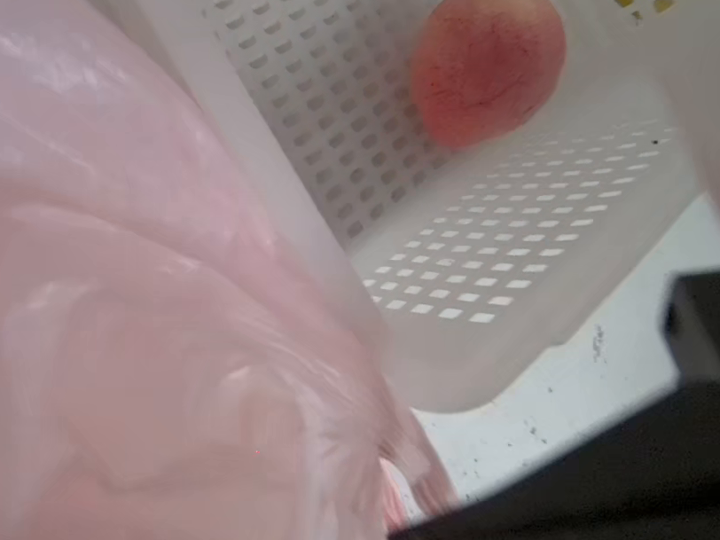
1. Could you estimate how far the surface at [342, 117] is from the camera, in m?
Around 0.298 m.
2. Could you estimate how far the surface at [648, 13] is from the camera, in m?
Around 0.327 m.
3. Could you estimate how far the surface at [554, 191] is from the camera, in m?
Around 0.281 m.
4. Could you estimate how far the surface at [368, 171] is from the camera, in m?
Around 0.302 m.
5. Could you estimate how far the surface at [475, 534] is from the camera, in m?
Around 0.117 m.
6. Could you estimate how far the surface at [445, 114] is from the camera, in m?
Around 0.291 m.
